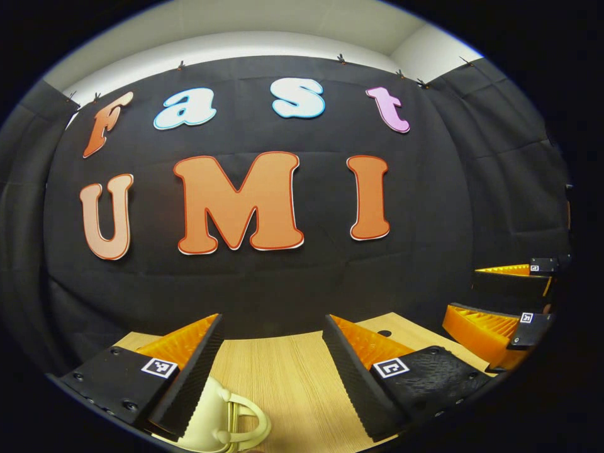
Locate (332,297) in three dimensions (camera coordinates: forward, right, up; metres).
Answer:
(0.672, 0.115, -0.284)

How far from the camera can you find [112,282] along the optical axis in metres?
0.471

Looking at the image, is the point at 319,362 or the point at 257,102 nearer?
the point at 319,362

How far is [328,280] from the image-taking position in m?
0.662

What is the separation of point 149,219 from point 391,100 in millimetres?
1184

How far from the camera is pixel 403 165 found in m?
0.743

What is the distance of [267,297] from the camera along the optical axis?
61.7 centimetres

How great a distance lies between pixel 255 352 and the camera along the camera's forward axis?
1.855ft

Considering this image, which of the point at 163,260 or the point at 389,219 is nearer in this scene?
the point at 163,260

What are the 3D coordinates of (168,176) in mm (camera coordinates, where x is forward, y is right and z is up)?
(518, -415, 187)

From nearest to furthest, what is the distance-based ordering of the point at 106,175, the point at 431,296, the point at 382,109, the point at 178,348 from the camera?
the point at 178,348 → the point at 106,175 → the point at 382,109 → the point at 431,296

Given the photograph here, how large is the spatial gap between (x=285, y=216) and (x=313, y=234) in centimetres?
11.0

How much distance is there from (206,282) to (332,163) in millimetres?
610

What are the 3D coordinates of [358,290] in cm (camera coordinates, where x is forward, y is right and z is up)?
(70.1, 22.0, -27.0)

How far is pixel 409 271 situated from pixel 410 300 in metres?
0.176

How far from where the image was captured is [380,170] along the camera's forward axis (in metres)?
0.697

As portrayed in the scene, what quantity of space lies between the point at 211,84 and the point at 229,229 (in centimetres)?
66.7

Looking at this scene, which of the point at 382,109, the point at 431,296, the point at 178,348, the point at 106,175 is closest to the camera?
the point at 178,348

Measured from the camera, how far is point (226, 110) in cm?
55.7

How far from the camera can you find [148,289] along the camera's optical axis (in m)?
0.516

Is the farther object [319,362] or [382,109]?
[382,109]

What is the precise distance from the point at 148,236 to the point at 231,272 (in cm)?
31.2

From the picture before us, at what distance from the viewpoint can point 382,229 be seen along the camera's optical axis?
0.701 metres
